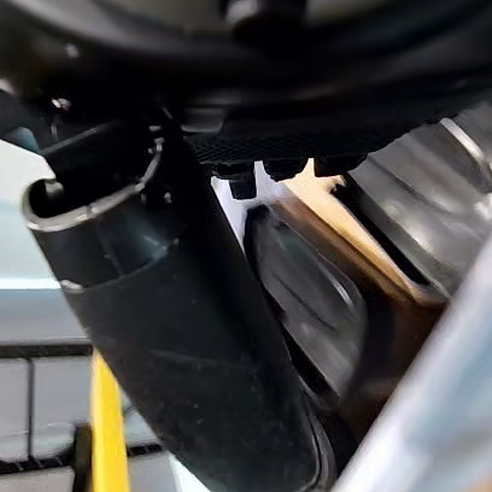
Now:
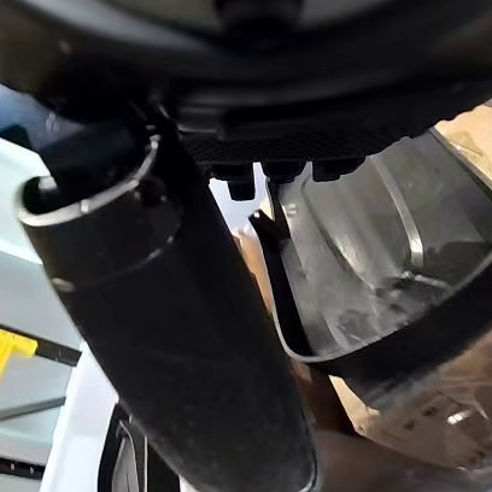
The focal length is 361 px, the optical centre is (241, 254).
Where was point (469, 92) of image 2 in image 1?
on the gripper
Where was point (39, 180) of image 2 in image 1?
on the gripper
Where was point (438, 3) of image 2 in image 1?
on the gripper
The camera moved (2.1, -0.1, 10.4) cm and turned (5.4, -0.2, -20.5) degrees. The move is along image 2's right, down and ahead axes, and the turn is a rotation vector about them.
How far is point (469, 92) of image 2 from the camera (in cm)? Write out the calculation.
Same point in image 1: it moves with the camera, so can't triangulate
Depth ≈ 5.4 cm
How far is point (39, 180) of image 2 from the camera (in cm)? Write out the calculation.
Same point in image 1: it moves with the camera, so can't triangulate
Depth ≈ 6.1 cm
